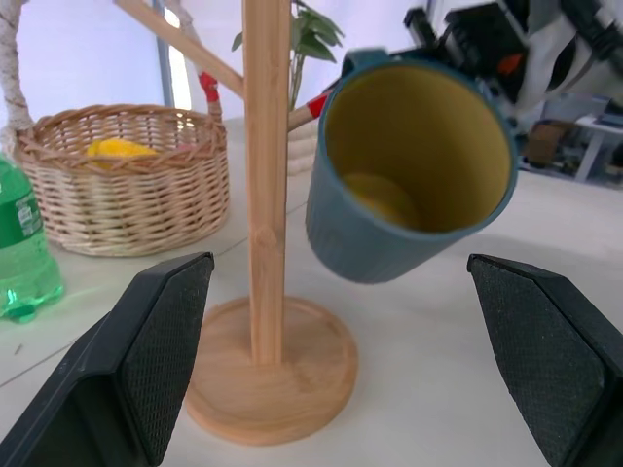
Operator: What's the camera's distance to the spot at (99, 330), in m?
Robot: 0.063 m
Operator: What's the camera's distance to the spot at (18, 124), in m?
Robot: 0.367 m
Operator: What's the camera's distance to the spot at (275, 338), in m?
Robot: 0.245 m
Operator: What's the camera's distance to the spot at (83, 117), in m?
Robot: 0.456 m
Operator: What's the camera's distance to the spot at (145, 156), in m?
Robot: 0.337 m
Operator: What's the camera's distance to the spot at (199, 388), in m?
Robot: 0.245 m
Operator: Please compute the straight-line distance between the spot at (275, 338) and the spot at (399, 268). In m, please.
Robot: 0.104 m
